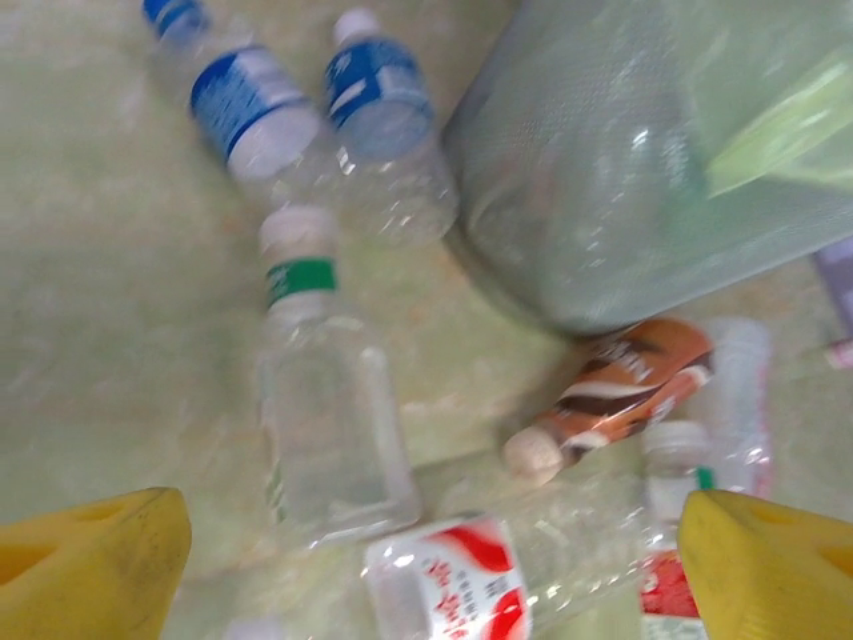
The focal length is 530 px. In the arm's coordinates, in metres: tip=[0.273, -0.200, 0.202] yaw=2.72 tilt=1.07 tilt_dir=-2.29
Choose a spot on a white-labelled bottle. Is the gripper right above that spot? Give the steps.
White-labelled bottle: pixel (271, 136)
Spot straight below the gripper: (247, 545)
Error right in the picture ≈ -0.032 m (measured in the arm's xy plane; from this camera angle, the point appears right of the landing spot)
Error up in the picture ≈ 0.191 m
Picture right, in the arm's axes = (cos(yaw), sin(yaw)) = (cos(2.72), sin(2.72)) = (-0.912, 0.409)
Picture up, in the arm's axes = (-sin(yaw), cos(yaw)) = (-0.409, -0.912)
Move = error right × picture right + error up × picture up = -0.032 × (-0.912, 0.409) + 0.191 × (-0.409, -0.912) = (-0.049, -0.187) m
New position = tip + move = (0.273, -0.200) + (-0.049, -0.187) = (0.224, -0.387) m
Length of the move = √((-0.049)² + (-0.187)²) = 0.193 m
Lined up (within 0.02 m)? 0.193 ≥ 0.02, so no
